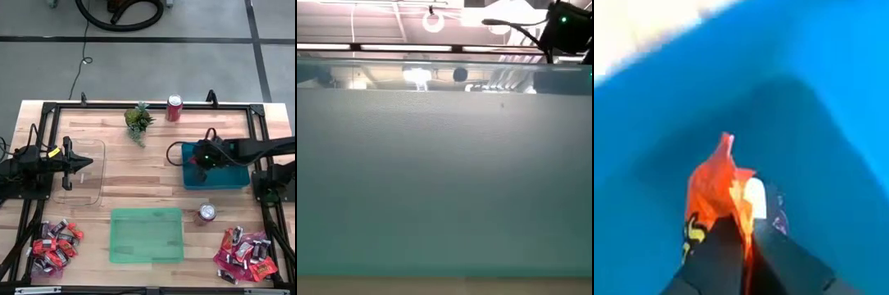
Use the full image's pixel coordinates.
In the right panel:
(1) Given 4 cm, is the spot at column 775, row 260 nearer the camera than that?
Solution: no
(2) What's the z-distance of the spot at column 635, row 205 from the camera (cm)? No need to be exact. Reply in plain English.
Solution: In camera coordinates, the spot at column 635, row 205 has a depth of 18 cm.
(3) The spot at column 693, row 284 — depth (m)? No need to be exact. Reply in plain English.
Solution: Relative to the camera, the spot at column 693, row 284 sits at a depth of 0.07 m.
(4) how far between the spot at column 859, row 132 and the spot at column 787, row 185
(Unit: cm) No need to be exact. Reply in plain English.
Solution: Taking depth into account, the spot at column 859, row 132 and the spot at column 787, row 185 are 4 cm apart.
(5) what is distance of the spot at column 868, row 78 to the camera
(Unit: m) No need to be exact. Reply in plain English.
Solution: The distance between the lens and the spot at column 868, row 78 is 0.16 m.
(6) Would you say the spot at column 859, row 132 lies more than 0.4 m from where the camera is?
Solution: no
